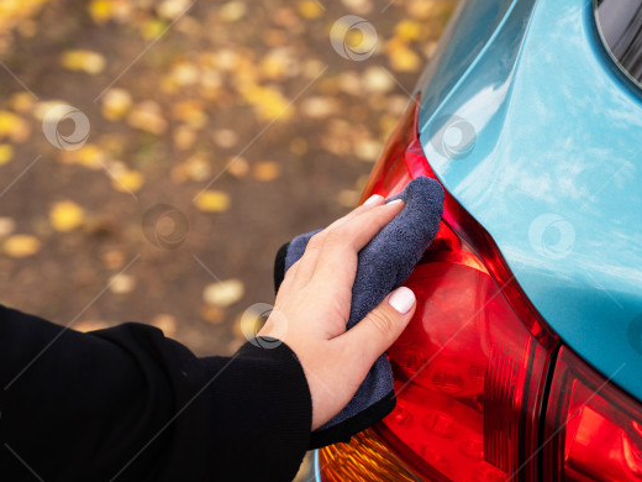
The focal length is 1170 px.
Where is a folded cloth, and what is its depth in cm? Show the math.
Position in the image: (371, 292)
Endpoints: (338, 440), (415, 178)
Size in pixels = √((415 − 338)² + (440 − 178)²) = 273 px
True size ≈ 18.5 cm
Depth = focal length × true size / size in pixels = 1170 × 18.5 / 273 = 79.3 cm
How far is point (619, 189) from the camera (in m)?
0.722
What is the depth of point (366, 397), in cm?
78.7
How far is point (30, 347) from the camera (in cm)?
73.1
